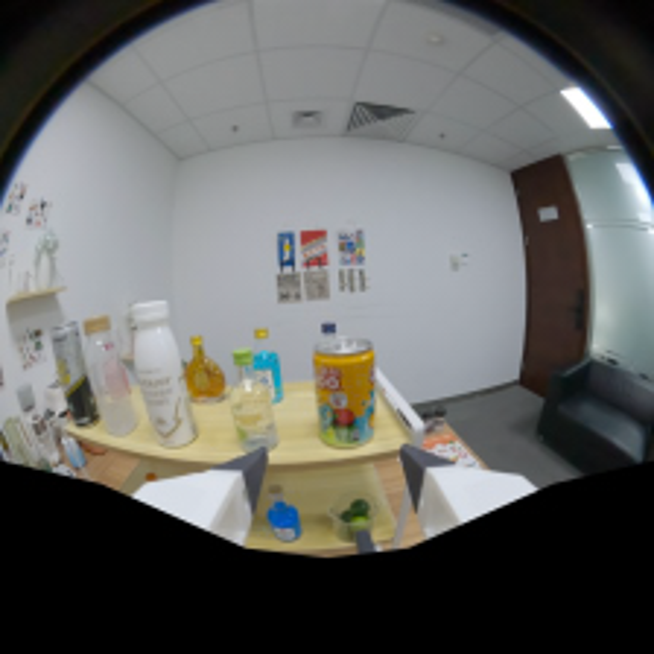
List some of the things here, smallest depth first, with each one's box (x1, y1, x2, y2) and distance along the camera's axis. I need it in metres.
1. white bottle: [131, 301, 199, 447], 0.196 m
2. yellow beverage can: [312, 336, 377, 447], 0.202 m
3. clear bottle with green cap: [231, 347, 277, 453], 0.206 m
4. clear plastic container: [327, 490, 380, 543], 0.240 m
5. light blue liquid bottle: [269, 485, 301, 543], 0.241 m
6. green fruit: [350, 499, 371, 520], 0.264 m
7. light blue liquid bottle: [254, 327, 283, 403], 0.312 m
8. amber glass bottle: [187, 336, 225, 403], 0.314 m

